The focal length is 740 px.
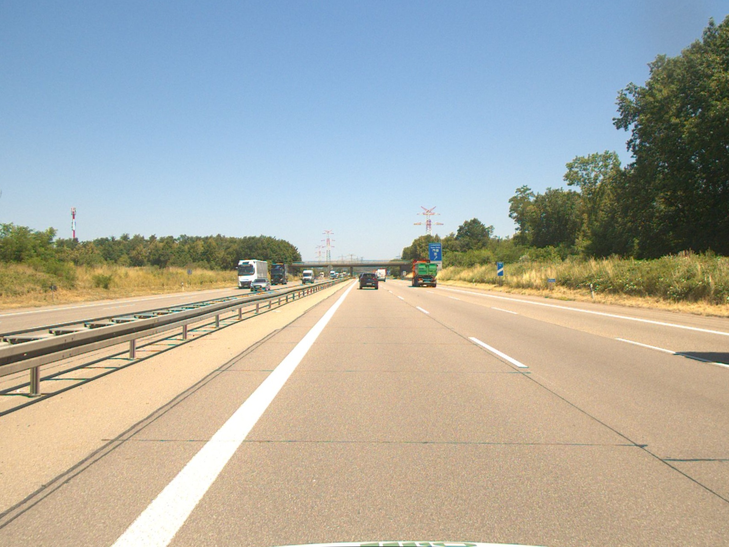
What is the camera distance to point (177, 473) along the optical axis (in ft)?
18.6

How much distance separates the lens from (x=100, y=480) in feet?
18.1

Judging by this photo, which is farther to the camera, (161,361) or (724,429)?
(161,361)

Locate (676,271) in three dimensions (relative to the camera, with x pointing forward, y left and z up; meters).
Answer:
(38.75, -16.56, 0.07)

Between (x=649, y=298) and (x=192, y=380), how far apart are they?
3317 cm

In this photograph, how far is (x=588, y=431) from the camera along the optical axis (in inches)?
283

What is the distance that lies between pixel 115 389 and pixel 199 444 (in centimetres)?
379

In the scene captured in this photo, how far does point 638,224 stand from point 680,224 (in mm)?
4251

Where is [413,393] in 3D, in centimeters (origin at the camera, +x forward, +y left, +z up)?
(963, -64, -149)

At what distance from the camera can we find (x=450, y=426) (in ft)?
24.6

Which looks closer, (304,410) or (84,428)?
(84,428)

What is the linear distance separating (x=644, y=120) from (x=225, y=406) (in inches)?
2320

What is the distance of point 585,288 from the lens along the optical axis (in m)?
51.5

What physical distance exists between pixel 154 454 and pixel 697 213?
63.9 metres

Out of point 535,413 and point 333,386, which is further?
point 333,386

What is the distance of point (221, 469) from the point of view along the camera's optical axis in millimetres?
5802

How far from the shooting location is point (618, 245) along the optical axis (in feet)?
217

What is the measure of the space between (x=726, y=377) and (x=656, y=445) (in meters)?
5.41

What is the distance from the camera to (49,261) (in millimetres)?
67865

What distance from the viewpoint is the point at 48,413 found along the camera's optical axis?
26.7 feet

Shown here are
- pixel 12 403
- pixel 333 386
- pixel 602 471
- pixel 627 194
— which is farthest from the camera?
pixel 627 194

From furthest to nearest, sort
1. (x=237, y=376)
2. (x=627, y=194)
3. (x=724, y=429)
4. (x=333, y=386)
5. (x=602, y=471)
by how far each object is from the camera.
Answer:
(x=627, y=194) > (x=237, y=376) > (x=333, y=386) > (x=724, y=429) > (x=602, y=471)

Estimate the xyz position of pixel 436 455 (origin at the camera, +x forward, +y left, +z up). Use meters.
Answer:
(6.24, -0.61, -1.47)
